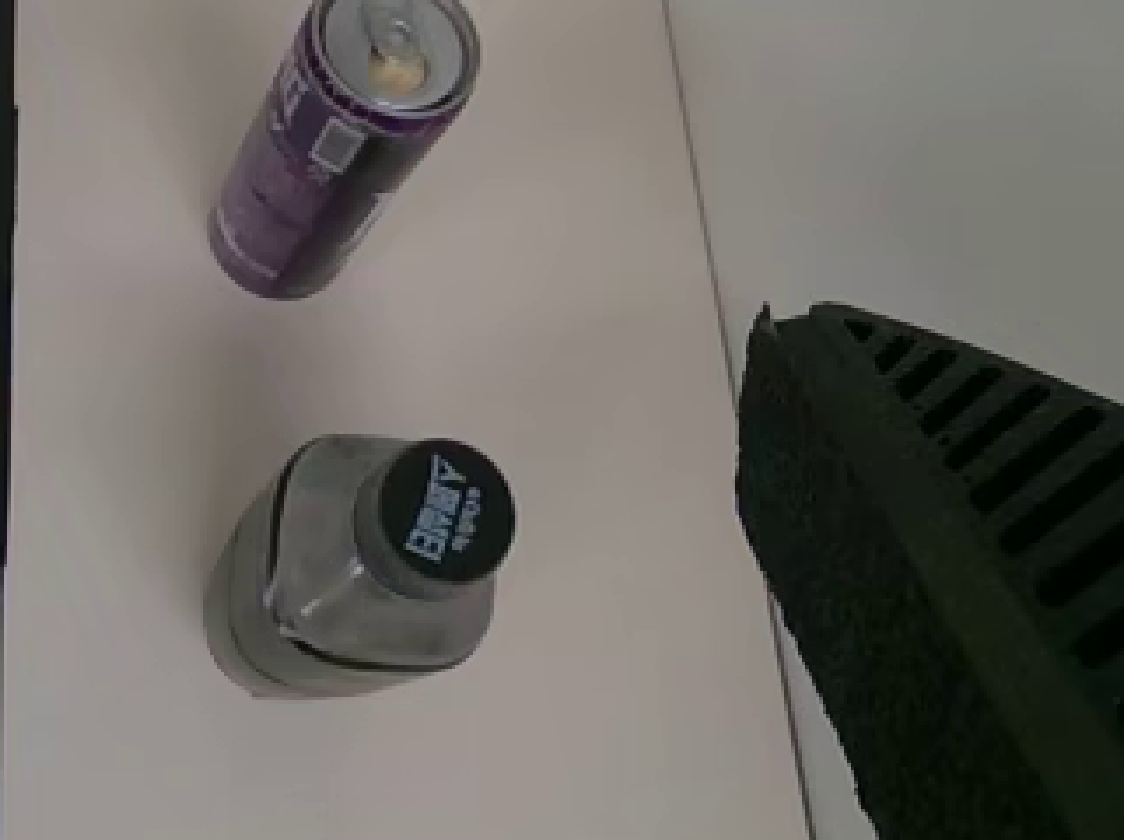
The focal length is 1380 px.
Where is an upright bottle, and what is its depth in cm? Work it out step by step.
Location: (358, 572)
Opposite edges: (360, 435), (360, 691)
Size in the image = 691 - 435 = 256 px
Physical size ≈ 7.4 cm
Depth = focal length * physical size / size in the image = 1380 * 7.4 / 256 = 39.9 cm
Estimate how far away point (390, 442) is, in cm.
40.0
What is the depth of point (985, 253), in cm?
46.9
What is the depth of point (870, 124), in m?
0.528
